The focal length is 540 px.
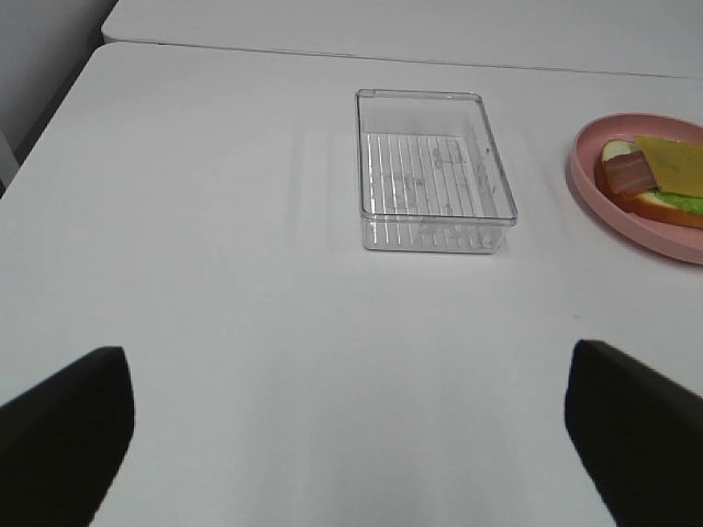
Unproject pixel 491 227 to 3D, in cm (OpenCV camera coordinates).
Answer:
(12.1, -1.0, 46.3)

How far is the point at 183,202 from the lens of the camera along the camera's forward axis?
501 millimetres

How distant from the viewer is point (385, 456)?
1.163 feet

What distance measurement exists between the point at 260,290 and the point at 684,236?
0.394m

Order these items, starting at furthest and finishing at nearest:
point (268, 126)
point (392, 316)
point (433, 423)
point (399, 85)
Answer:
point (399, 85), point (268, 126), point (392, 316), point (433, 423)

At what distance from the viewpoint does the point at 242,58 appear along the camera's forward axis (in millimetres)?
675

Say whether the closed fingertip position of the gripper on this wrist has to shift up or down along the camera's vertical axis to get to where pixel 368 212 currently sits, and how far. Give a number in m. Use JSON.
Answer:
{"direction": "up", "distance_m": 0.054}

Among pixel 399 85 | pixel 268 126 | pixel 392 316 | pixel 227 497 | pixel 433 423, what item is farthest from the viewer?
pixel 399 85

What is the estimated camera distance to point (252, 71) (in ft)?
2.159

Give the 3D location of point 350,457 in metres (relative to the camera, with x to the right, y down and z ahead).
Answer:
(0.001, 0.141, 0.352)

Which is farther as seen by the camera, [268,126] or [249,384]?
[268,126]

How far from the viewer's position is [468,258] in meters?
0.483

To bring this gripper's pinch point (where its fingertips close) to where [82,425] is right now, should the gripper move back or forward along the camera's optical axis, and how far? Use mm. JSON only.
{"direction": "back", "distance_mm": 21}

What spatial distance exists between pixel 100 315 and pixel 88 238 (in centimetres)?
8.4

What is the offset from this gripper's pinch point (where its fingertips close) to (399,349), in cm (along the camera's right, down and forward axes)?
(3.8, 5.2, 29.1)

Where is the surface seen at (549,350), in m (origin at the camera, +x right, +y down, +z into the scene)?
(0.155, 0.087, 0.422)

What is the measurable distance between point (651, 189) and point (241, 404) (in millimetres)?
421

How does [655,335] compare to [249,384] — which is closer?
[249,384]

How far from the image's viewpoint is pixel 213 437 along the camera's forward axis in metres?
0.355

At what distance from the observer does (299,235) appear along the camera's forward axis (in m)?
0.485

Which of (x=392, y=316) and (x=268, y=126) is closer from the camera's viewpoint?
(x=392, y=316)

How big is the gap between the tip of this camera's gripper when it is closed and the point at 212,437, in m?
0.269

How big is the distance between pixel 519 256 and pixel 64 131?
0.464m

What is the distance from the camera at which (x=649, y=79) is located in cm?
71.2

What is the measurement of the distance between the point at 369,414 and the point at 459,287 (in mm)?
142

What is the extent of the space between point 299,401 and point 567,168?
1.258ft

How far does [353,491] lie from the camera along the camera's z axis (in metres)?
0.338
